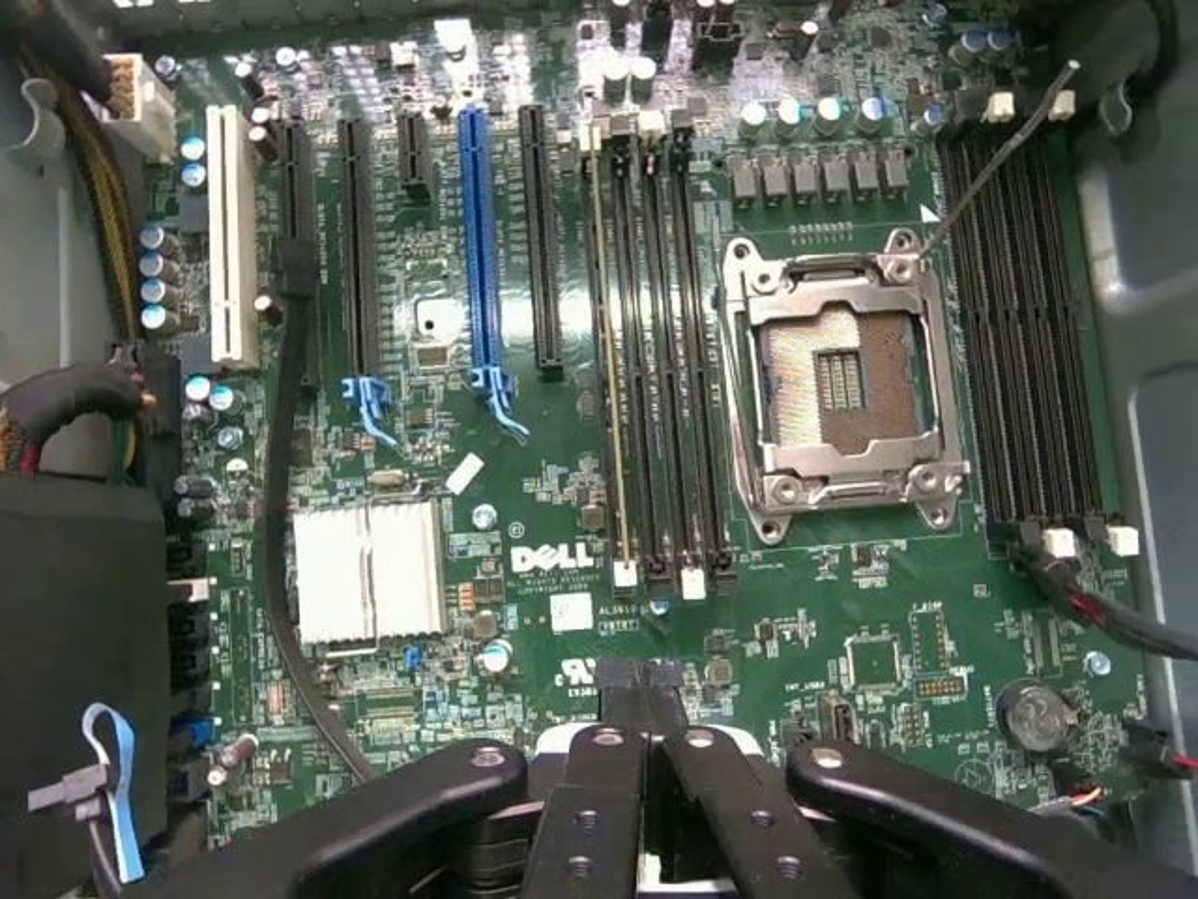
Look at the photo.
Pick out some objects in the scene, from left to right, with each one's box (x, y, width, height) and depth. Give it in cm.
- black cable: [0, 361, 146, 113]; 17.6 cm
- green computer motherboard: [148, 0, 996, 843]; 23.6 cm
- white expansion slot: [206, 105, 54, 264]; 23.9 cm
- black cable: [260, 294, 118, 487]; 22.9 cm
- black memory slot: [281, 122, 41, 271]; 24.6 cm
- silver heatsink: [294, 502, 150, 142]; 23.1 cm
- black memory slot: [339, 120, 43, 256]; 23.9 cm
- blue plastic clip: [343, 376, 56, 72]; 23.1 cm
- blue expansion slot: [459, 107, 71, 329]; 23.6 cm
- black memory slot: [519, 105, 44, 275]; 24.9 cm
- black memory slot: [582, 157, 43, 403]; 24.8 cm
- black memory slot: [610, 135, 60, 447]; 23.3 cm
- black memory slot: [642, 144, 60, 422]; 24.9 cm
- black memory slot: [670, 129, 64, 457]; 23.5 cm
- black memory slot: [942, 133, 161, 408]; 24.9 cm
- black cable: [1013, 549, 185, 112]; 21.9 cm

